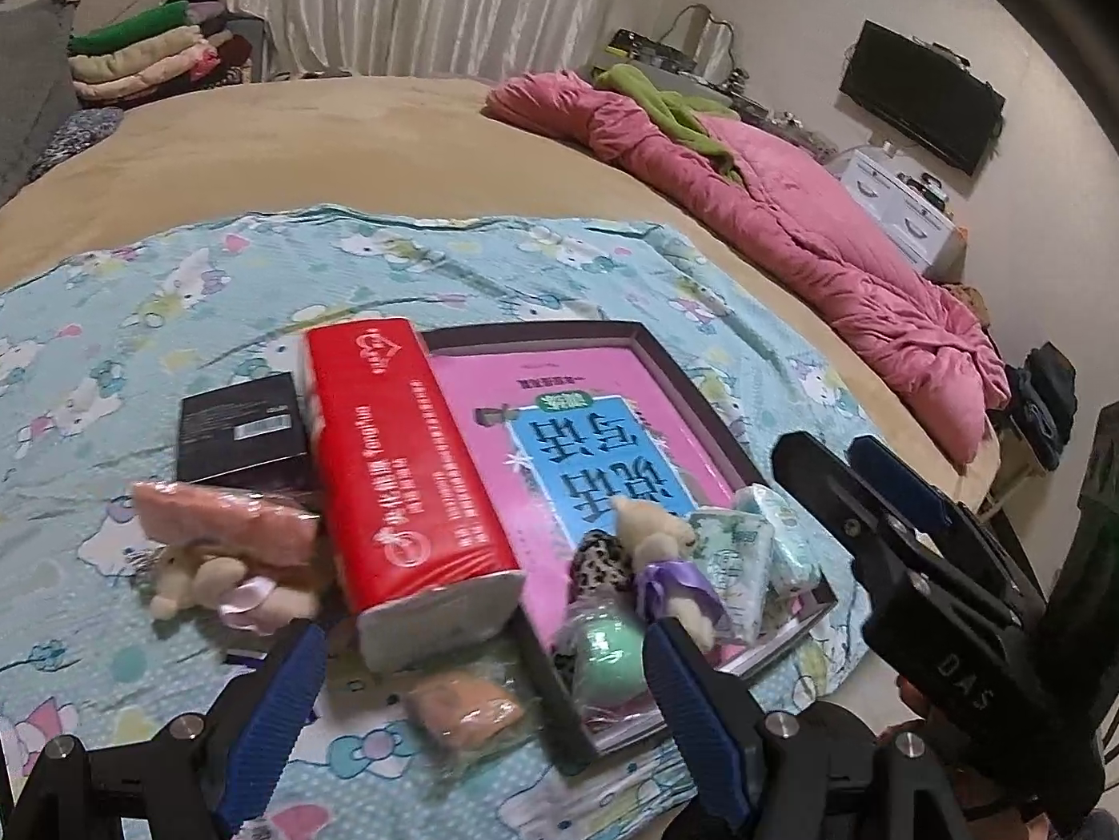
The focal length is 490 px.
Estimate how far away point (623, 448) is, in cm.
36.3
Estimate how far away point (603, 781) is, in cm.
22.8
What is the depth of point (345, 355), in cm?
25.5
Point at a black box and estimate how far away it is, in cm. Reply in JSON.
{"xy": [242, 434], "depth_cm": 24.1}
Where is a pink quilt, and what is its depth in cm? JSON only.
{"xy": [793, 220], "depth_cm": 68.3}
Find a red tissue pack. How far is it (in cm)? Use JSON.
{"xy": [433, 578], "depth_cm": 19.0}
